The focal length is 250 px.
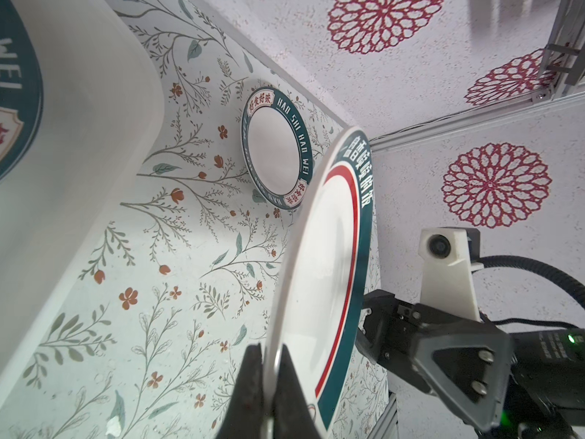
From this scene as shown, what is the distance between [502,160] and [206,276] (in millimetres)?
792

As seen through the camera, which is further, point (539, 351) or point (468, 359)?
point (539, 351)

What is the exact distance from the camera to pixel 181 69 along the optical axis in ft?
0.892

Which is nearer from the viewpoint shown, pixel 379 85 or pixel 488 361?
pixel 488 361

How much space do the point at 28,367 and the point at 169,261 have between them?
0.120 meters

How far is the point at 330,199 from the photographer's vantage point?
0.161 meters

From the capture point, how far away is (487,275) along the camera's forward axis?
0.702 meters

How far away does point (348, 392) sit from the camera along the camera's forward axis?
0.542 meters

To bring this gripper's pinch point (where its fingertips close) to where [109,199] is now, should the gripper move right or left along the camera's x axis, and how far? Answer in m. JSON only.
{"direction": "left", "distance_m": 0.104}

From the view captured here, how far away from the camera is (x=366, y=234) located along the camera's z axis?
0.722ft

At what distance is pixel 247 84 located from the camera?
363 mm

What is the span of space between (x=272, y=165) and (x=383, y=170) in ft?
1.923

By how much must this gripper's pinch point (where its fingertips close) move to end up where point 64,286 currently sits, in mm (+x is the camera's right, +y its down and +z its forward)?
(-113, -16, 27)

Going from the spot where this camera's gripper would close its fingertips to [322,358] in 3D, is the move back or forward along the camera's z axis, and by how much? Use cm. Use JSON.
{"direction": "forward", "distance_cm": 8.7}

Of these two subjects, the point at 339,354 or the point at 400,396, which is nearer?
the point at 339,354

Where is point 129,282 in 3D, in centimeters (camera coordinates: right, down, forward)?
(-14.9, 5.4, 20.9)

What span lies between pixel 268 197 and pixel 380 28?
1.091ft

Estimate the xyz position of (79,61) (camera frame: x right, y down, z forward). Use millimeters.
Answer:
(-162, -113, 169)

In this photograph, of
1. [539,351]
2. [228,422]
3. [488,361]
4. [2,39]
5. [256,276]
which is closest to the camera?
[228,422]

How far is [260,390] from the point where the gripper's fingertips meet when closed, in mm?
26

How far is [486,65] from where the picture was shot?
0.547 meters

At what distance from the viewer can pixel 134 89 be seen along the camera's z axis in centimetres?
17.2

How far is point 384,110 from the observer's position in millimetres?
686

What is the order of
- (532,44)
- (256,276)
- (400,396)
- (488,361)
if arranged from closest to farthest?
(488,361), (256,276), (532,44), (400,396)

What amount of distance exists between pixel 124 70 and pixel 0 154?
94mm

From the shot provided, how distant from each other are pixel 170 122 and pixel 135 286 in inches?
6.46

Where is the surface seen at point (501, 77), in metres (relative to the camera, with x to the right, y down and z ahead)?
(0.455, -0.291, 0.591)
